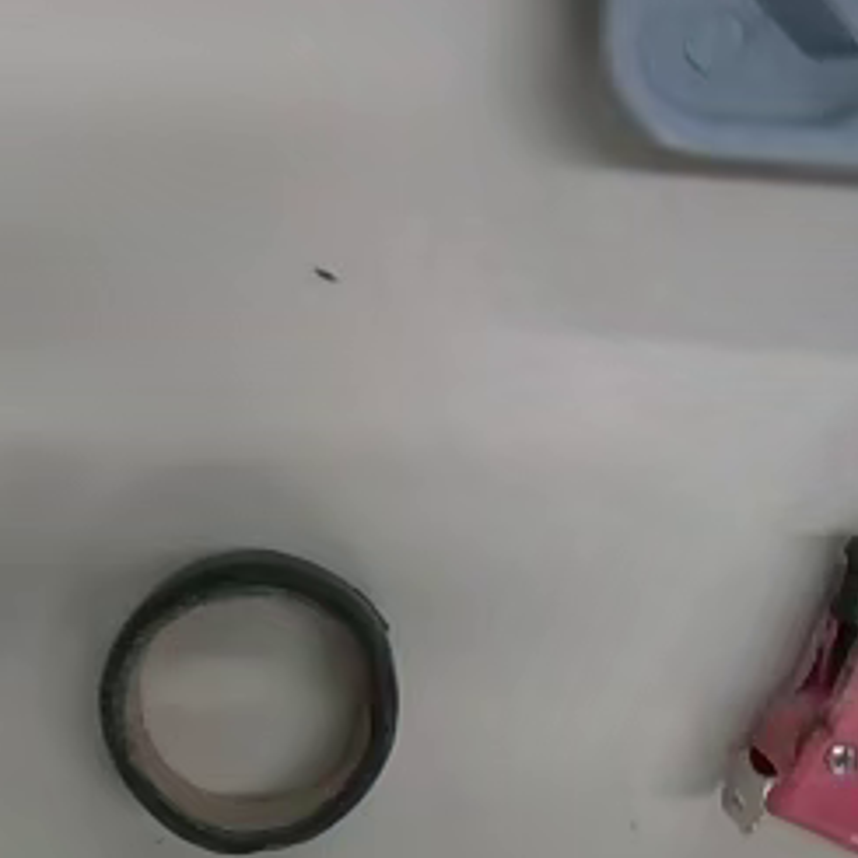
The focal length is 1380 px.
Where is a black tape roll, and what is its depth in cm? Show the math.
Pixel: (218, 821)
Endpoints: (145, 807), (358, 594)
Apparent size = sqrt((358 - 145)**2 + (807 - 594)**2) = 301 px
Real size ~ 4.0 cm
Depth = focal length * real size / apparent size = 1380 * 4.0 / 301 = 18.3 cm
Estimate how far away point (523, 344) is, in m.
0.18
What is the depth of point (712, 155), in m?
0.17
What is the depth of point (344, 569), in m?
0.18
